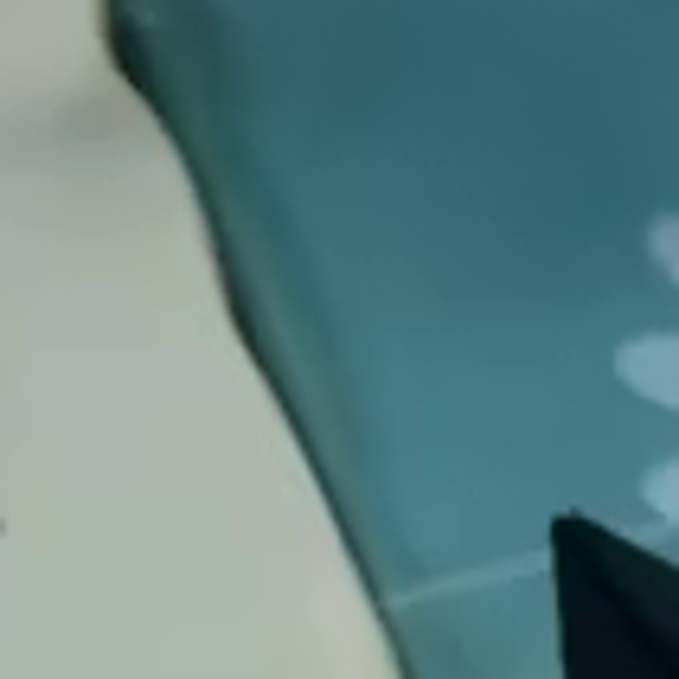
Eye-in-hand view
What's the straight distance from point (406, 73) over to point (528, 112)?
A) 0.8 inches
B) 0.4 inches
A)
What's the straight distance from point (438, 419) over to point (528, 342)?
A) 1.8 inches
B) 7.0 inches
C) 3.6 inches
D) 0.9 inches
D)
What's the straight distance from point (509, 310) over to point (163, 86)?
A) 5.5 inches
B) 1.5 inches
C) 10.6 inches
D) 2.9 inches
D)
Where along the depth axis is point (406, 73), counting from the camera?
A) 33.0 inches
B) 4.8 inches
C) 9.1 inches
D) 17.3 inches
C)
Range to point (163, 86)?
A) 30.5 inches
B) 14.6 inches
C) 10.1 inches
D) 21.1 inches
C)
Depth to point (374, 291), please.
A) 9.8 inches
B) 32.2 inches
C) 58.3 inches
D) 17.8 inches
A)
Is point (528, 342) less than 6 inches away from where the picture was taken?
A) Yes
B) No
B)
